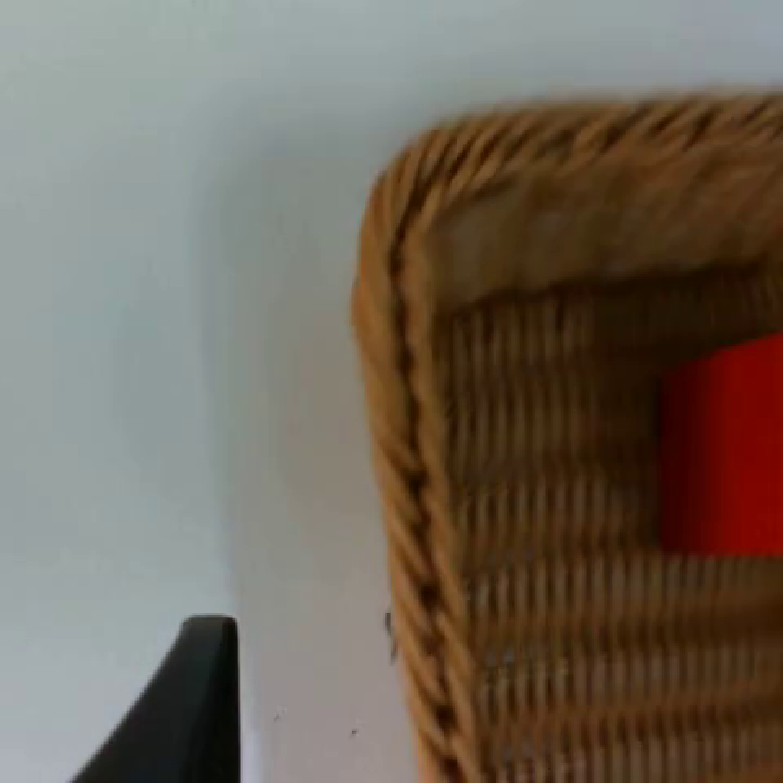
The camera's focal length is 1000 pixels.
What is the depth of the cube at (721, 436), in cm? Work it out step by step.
Real size: about 4.9 cm
Edges: (721, 351), (721, 553)
Size in the image = 553 - 351 = 202 px
Distance = focal length * real size / size in the image = 1000 * 4.9 / 202 = 24.3 cm
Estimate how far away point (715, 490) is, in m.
0.242
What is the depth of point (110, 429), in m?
0.258
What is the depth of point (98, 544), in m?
0.256
